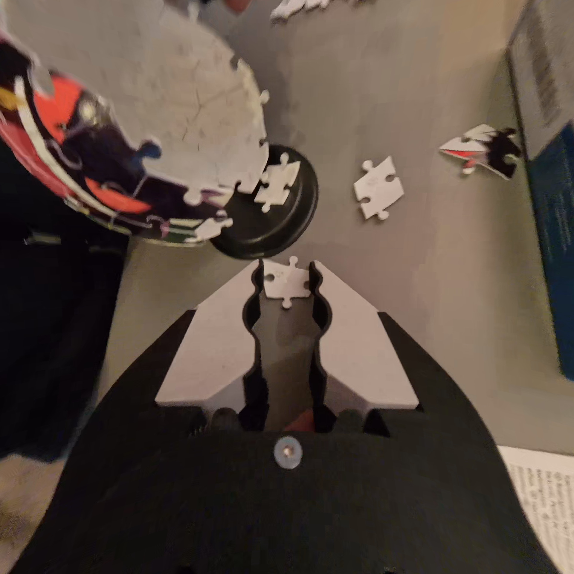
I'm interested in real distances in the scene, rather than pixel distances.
1. Between the spot at pixel 417,169 and the spot at pixel 533,90, how far is it? Tell me briefly.
Approximately 60 millimeters.
2. what is distance between the spot at pixel 371,68 and the spot at pixel 497,428
Tell me briefly.
The distance is about 234 millimeters.
3. Measure how much further back the spot at pixel 371,68 is relative to the spot at pixel 532,24. Tell me briefly.
Close to 48 millimeters.
4. Is the spot at pixel 2,251 nearer the camera than the spot at pixel 497,428 is?
no
5. Is the camera closer to the spot at pixel 395,45 than to the spot at pixel 533,90?
no
